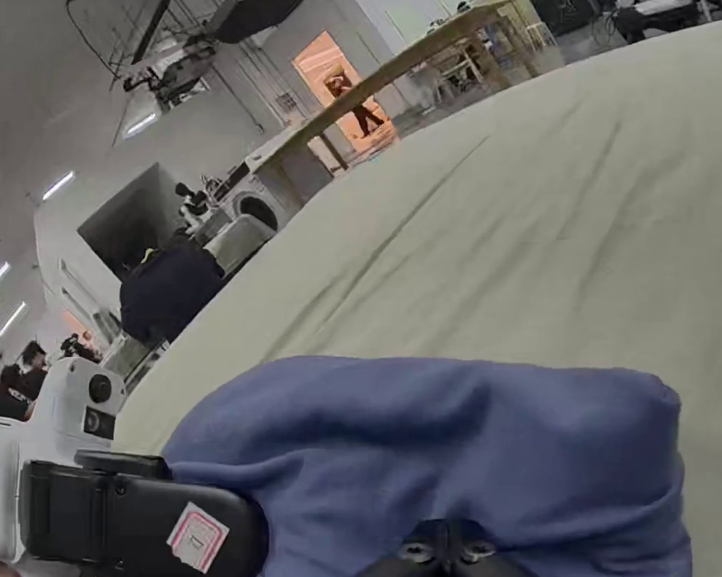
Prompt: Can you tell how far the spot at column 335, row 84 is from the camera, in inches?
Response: I'd estimate 289.6 inches.

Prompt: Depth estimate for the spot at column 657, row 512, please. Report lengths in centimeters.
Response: 7.1 centimeters or so.

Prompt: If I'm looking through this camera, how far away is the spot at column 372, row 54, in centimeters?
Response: 654.9 centimeters from the camera.

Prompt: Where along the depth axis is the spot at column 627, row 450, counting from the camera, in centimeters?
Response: Roughly 8.1 centimeters.

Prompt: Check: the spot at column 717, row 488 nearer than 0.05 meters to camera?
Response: Nope.

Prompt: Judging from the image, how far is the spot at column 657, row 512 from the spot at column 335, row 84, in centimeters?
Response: roughly 829.8 centimeters

